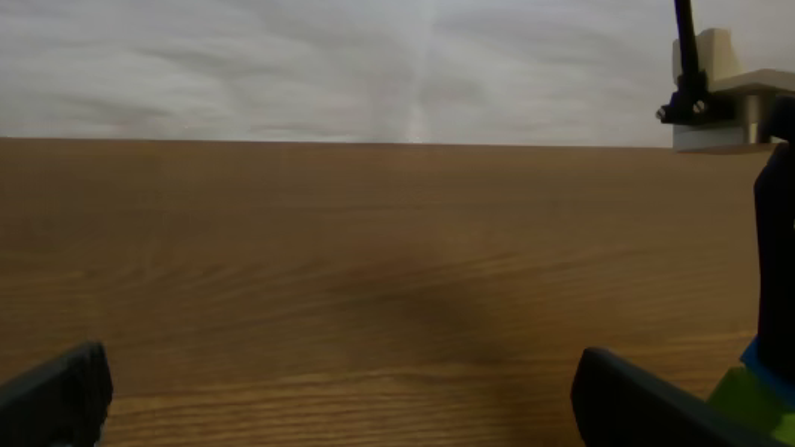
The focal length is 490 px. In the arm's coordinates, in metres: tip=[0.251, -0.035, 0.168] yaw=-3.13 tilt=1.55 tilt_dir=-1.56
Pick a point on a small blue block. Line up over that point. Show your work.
Small blue block: pixel (791, 391)
Going straight down, the gripper lands: below the picture
Offset right in the picture ≈ 0.202 m
Offset up in the picture ≈ 0.090 m
Picture right, in the arm's axes = (cos(yaw), sin(yaw)) = (cos(-3.13), sin(-3.13)) = (-1.000, -0.012)
Picture up, in the arm's axes = (-sin(yaw), cos(yaw)) = (0.012, -1.000)
Move = offset right × picture right + offset up × picture up = 0.202 × (-1.000, -0.012) + 0.090 × (0.012, -1.000) = (-0.201, -0.092) m
Target = tip + move = (0.251, -0.035) + (-0.201, -0.092) = (0.050, -0.127) m
Length of the move = √((-0.201)² + (-0.092)²) = 0.221 m
Already lined up (within 0.02 m)? 0.221 ≥ 0.02, so no
